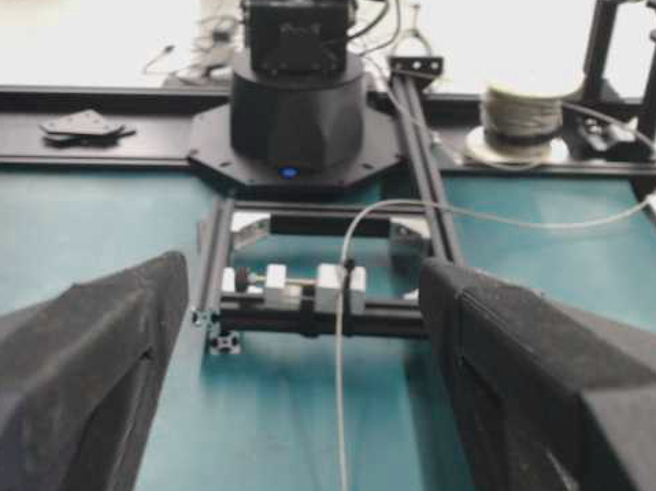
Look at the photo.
> What's the camera depth reading for point column 147, row 420?
Point column 147, row 420 sits about 13.8 cm away.
> What's the camera depth reading for point column 171, row 449?
Point column 171, row 449 sits about 50.7 cm away.
> What's the camera depth reading for point column 338, row 323?
Point column 338, row 323 sits about 56.4 cm away.
> What's the camera depth reading for point column 210, row 447?
Point column 210, row 447 sits about 51.1 cm away.
> What's the camera depth reading for point column 171, row 398?
Point column 171, row 398 sits about 54.4 cm away.
> What's the camera depth reading for point column 199, row 55?
Point column 199, row 55 sits about 293.8 cm away.
